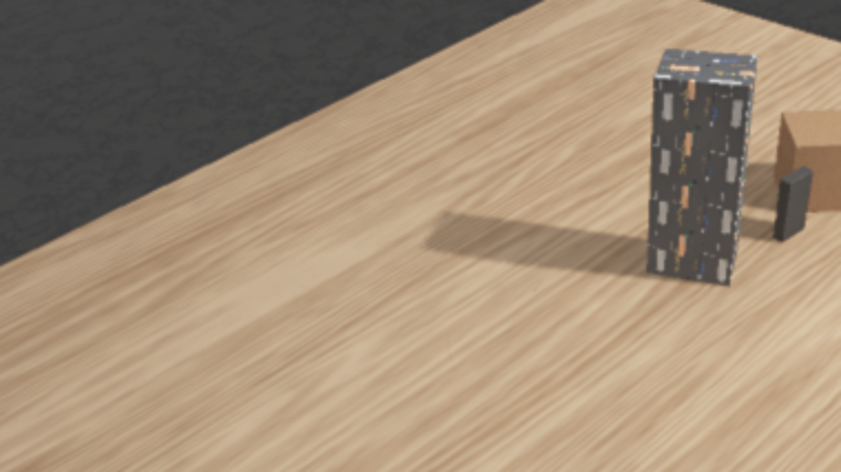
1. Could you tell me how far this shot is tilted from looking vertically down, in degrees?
52
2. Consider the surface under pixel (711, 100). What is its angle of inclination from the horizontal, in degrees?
90
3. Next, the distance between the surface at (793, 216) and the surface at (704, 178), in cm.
13.3
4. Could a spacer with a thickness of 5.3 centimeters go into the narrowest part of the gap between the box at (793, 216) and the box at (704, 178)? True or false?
False
